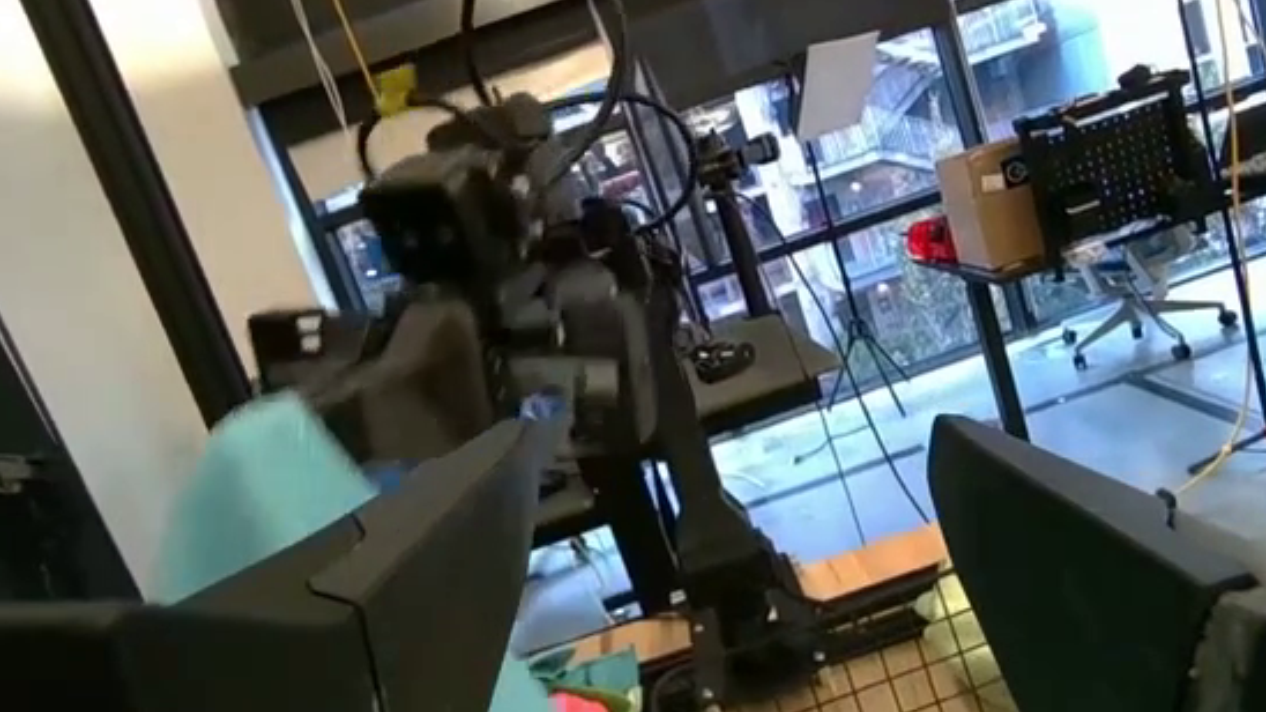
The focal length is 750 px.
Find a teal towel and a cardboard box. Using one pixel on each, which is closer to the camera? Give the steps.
Teal towel: pixel (276, 481), depth ≈ 21.1 cm
Cardboard box: pixel (985, 172), depth ≈ 226.4 cm
Depths: 21.1 < 226.4
Answer: teal towel
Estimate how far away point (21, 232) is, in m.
2.75
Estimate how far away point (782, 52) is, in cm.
341.1
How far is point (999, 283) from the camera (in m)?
2.28
